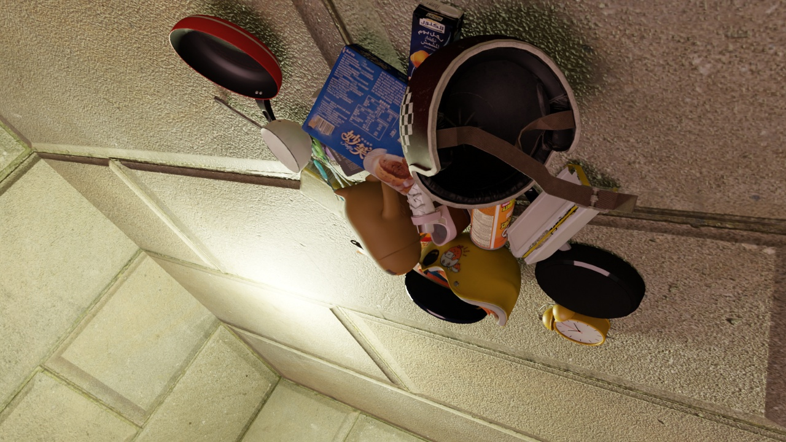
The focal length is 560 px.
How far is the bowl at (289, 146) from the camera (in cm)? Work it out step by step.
Edges: (269, 121), (307, 165)
Physical size across the view ≈ 11.5 cm
Size in the image = √((307 - 269)² + (165 - 121)²) = 58 px
Distance = focal length · physical size / size in the image = 560 · 11.5 / 58 = 111.0 cm
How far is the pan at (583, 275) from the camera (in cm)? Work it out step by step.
Edges: (537, 261), (641, 301)
Physical size across the view ≈ 20.6 cm
Size in the image = √((641 - 537)² + (301 - 261)²) = 111 px
Distance = focal length · physical size / size in the image = 560 · 20.6 / 111 = 103.9 cm
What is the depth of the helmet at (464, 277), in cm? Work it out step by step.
Edges: (424, 246), (515, 305)
Physical size across the view ≈ 22.1 cm
Size in the image = √((515 - 424)² + (305 - 246)²) = 108 px
Distance = focal length · physical size / size in the image = 560 · 22.1 / 108 = 114.6 cm
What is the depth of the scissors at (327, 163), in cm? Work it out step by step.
Edges: (311, 136), (352, 184)
Physical size across the view ≈ 13.1 cm
Size in the image = √((352 - 311)² + (184 - 136)²) = 63 px
Distance = focal length · physical size / size in the image = 560 · 13.1 / 63 = 116.4 cm
